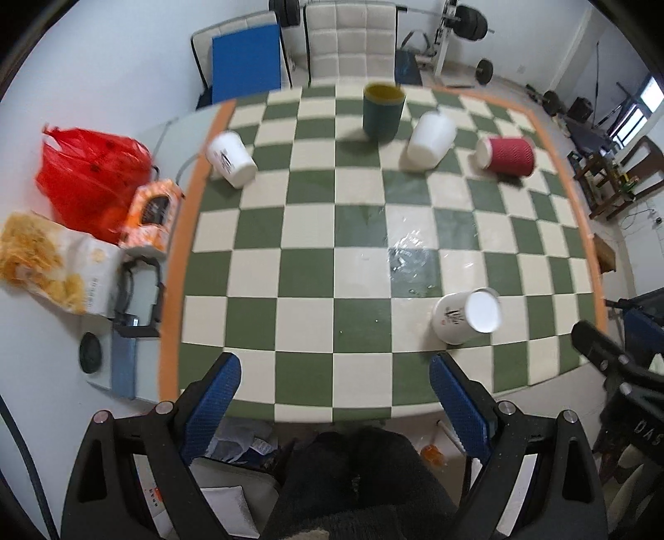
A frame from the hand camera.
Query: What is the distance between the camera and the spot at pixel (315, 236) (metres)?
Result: 0.391 metres
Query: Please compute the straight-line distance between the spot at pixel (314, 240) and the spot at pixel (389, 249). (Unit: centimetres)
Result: 11.6 centimetres
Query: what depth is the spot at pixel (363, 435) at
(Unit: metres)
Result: 0.740 metres
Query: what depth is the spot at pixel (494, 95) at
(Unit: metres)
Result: 1.575 metres
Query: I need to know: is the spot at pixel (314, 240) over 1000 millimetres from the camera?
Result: Nope
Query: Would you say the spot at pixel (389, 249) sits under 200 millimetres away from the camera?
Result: Nope
